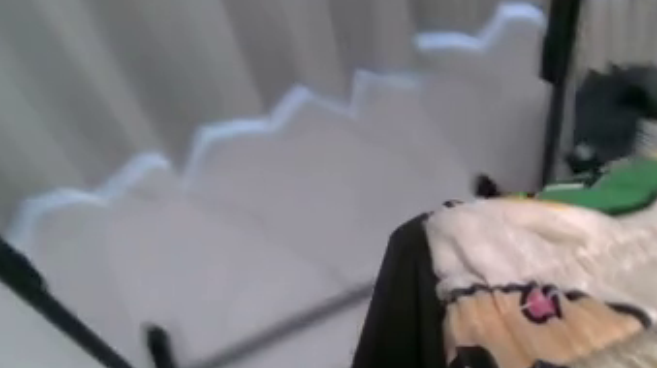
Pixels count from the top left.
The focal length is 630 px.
Okay, the spot at pixel <586, 84> versus the spot at pixel <386, 93>: which one's closer to the camera? Return JSON.
=> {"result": "spot at pixel <586, 84>"}
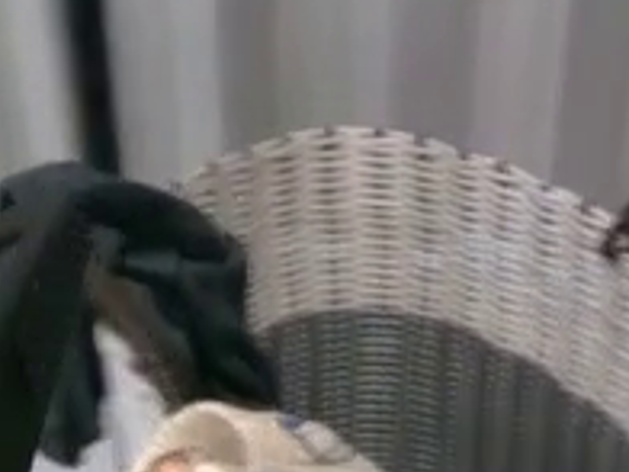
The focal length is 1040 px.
Okay, the spot at pixel <97, 130> versus the spot at pixel <627, 280>: which one's closer to the camera? Return JSON.
=> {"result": "spot at pixel <627, 280>"}
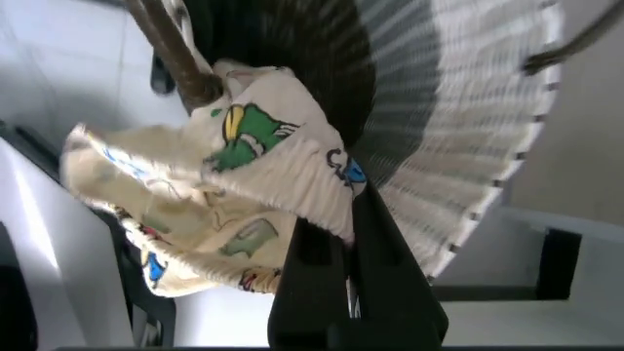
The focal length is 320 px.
Okay, the spot at pixel <611, 155> versus the spot at pixel <471, 285>: which one's closer to the camera? Return JSON.
=> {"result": "spot at pixel <611, 155>"}
